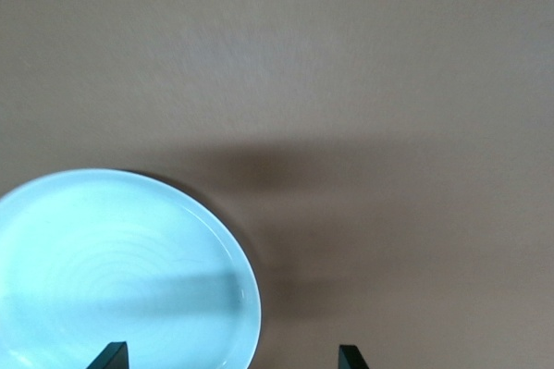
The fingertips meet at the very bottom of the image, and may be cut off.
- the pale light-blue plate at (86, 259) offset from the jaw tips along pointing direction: 0.07 metres.
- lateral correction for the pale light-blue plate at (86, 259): Left.
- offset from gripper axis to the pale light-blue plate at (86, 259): Left by 0.10 metres, then up by 0.03 metres.
